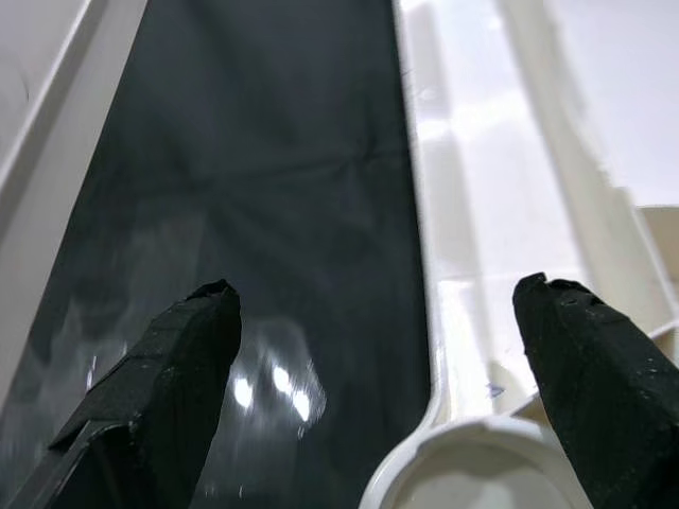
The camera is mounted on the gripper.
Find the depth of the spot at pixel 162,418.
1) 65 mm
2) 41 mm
1
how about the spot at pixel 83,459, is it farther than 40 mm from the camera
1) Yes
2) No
1
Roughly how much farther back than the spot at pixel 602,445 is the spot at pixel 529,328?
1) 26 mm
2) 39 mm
1
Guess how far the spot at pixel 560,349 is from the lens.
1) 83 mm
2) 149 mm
1
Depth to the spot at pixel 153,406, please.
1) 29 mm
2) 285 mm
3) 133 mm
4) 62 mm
4
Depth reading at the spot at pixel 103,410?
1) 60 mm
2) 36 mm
1
